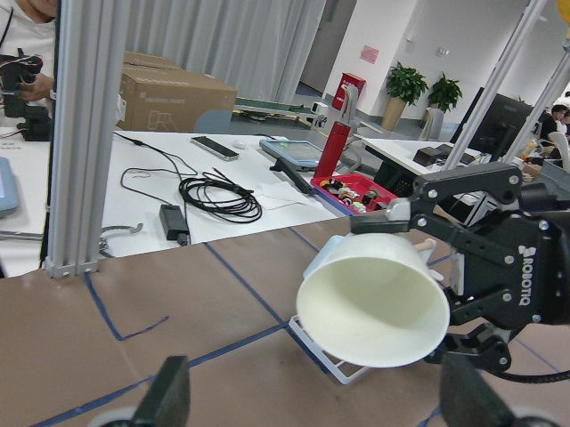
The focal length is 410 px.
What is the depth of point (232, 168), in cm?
133.6
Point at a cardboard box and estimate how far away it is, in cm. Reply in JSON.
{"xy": [166, 98], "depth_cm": 290.6}
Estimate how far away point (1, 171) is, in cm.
84.6
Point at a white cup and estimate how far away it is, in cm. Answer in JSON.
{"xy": [372, 307], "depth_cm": 30.0}
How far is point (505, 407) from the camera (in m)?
0.11
